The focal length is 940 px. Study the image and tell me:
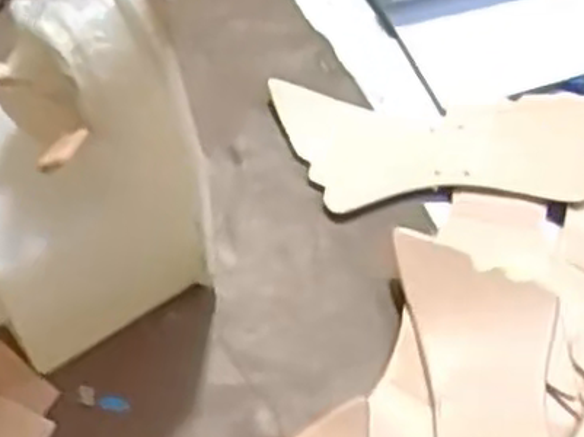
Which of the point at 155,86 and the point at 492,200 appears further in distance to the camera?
the point at 492,200

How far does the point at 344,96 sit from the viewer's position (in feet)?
2.082

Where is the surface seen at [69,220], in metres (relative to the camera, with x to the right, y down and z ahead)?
(-0.105, 0.001, 0.437)

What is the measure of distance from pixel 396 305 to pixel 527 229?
10.2 cm

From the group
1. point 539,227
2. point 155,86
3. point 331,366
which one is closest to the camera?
point 155,86

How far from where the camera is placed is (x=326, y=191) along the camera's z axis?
1.949 ft

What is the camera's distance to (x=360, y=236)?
57.7 cm

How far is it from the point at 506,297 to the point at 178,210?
7.80 inches

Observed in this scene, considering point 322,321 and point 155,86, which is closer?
point 155,86

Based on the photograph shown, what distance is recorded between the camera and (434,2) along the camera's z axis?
679mm

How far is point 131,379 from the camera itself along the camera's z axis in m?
0.522

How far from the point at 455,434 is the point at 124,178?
0.220 metres

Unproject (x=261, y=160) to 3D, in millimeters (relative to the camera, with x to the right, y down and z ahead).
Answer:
(-20, -38, 611)

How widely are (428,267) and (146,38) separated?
23.0cm

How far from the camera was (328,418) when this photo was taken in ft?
1.621

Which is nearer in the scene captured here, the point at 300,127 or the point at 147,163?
the point at 147,163

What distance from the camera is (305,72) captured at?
2.118 feet

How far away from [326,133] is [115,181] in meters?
0.214

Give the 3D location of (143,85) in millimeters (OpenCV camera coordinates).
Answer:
(-65, -58, 403)

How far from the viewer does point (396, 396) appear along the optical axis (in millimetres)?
514

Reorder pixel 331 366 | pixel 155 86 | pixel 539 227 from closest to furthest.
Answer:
1. pixel 155 86
2. pixel 331 366
3. pixel 539 227

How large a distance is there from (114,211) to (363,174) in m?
0.204

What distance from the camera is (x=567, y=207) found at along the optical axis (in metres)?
0.587
